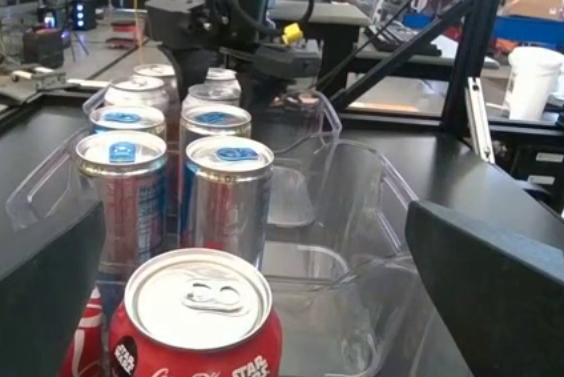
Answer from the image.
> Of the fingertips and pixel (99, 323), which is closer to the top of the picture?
The fingertips are nearer the top of the picture than pixel (99, 323).
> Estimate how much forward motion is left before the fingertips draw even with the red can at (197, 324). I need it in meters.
I'd say 0.019 m.
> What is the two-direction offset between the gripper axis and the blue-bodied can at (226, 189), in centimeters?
Aligning the claw with the blue-bodied can at (226, 189) in the gripper's own frame takes 1.0 cm left and 4.7 cm down.
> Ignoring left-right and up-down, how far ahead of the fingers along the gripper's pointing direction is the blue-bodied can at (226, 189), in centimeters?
The blue-bodied can at (226, 189): 11.3 cm.
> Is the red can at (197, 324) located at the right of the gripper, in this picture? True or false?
false
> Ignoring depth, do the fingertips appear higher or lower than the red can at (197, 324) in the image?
In the image, the fingertips appear higher than the red can at (197, 324).
